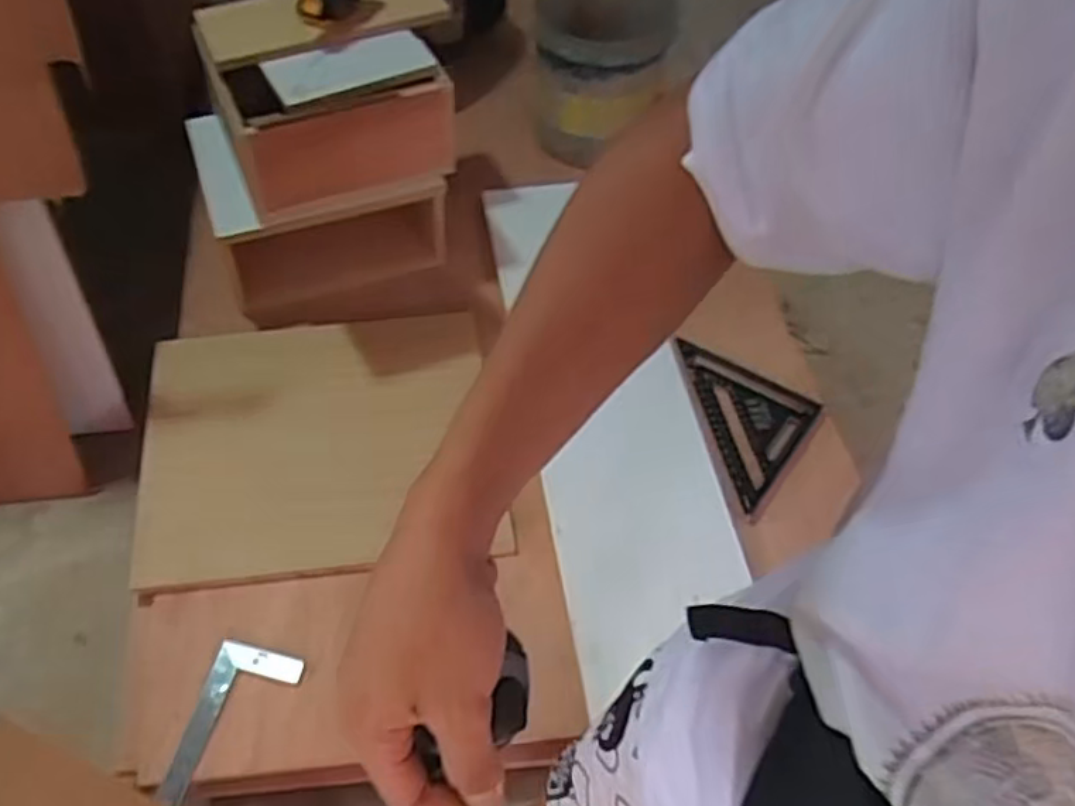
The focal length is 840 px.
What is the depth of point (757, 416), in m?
1.469
